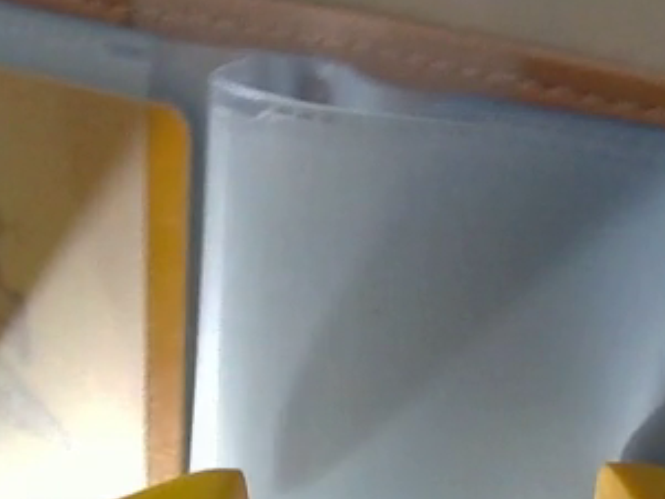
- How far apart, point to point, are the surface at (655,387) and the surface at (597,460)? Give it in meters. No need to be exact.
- Roughly 0.01 m.
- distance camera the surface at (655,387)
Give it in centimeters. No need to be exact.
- Roughly 9 cm.
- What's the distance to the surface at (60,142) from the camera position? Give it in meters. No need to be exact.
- Roughly 0.10 m.
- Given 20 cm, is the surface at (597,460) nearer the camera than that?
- Yes.
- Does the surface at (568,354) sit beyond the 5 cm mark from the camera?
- Yes.
